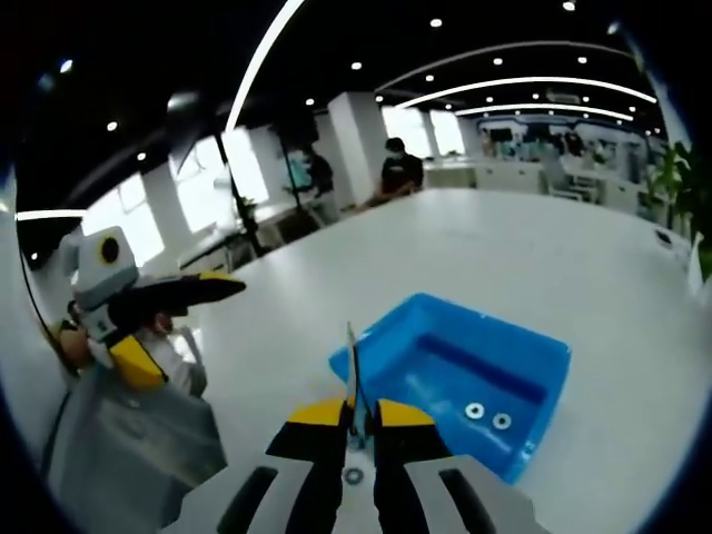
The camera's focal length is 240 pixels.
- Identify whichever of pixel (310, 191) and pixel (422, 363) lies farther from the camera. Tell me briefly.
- My answer is pixel (310, 191).
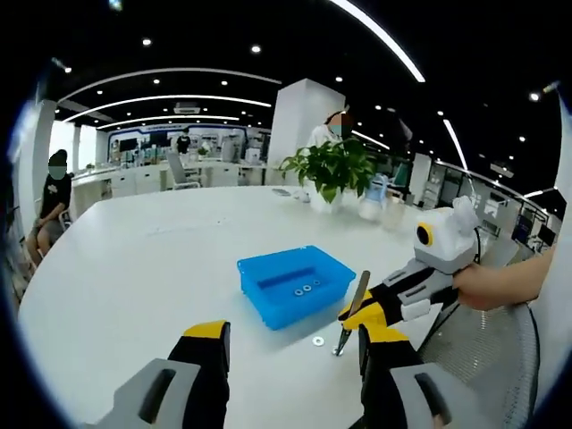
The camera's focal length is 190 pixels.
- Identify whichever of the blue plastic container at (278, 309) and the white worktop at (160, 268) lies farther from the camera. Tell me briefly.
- My answer is the white worktop.
